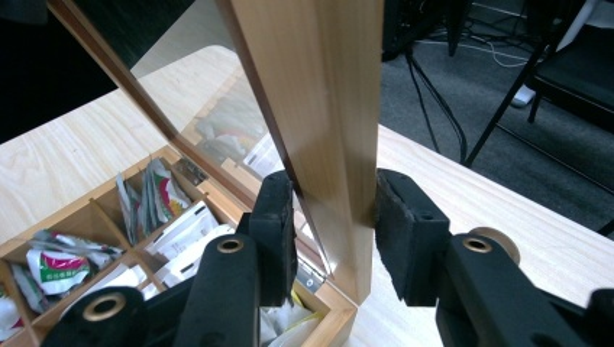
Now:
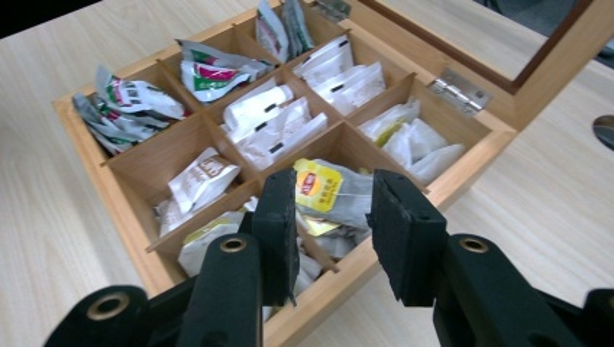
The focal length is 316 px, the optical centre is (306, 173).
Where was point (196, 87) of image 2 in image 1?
[43, 279]
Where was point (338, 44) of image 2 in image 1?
[193, 212]
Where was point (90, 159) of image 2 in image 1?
out of view
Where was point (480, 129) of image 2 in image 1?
[323, 304]
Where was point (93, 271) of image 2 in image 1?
out of view
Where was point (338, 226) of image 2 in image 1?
out of view
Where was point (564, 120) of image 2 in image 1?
hidden
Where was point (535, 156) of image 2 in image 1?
hidden
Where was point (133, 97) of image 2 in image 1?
out of view
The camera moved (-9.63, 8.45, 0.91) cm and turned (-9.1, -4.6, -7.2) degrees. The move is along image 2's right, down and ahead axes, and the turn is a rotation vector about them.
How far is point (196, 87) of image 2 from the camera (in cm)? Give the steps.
In image 1: (43, 279)
Lens distortion: small
Without the rotation = (43, 279) rotated by (9.1, 4.6, 7.2) degrees = (83, 192)
Disparity in x = 83 − 196 = -113 px
Pixels from centre = 83 − 306 = -223 px
Depth = (focal length × move right − pixels from centre × move ahead) ÷ disparity = (316 × (-9.63) − (-223) × 0.91) ÷ (-113) = (-3043.08 − (-202.93)) ÷ (-113) = -2840.15 ÷ (-113) = 25.1 cm
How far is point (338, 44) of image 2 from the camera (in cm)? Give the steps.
In image 1: (193, 212)
Lens distortion: small
Without the rotation = (193, 212) rotated by (9.1, 4.6, 7.2) degrees = (220, 149)
Disparity in x = 220 − 338 = -118 px
Pixels from centre = 220 − 306 = -86 px
Depth = (focal length × move right − pixels from centre × move ahead) ÷ disparity = (316 × (-9.63) − (-86) × 0.91) ÷ (-118) = (-3043.08 − (-78.26)) ÷ (-118) = -2964.82 ÷ (-118) = 25.1 cm
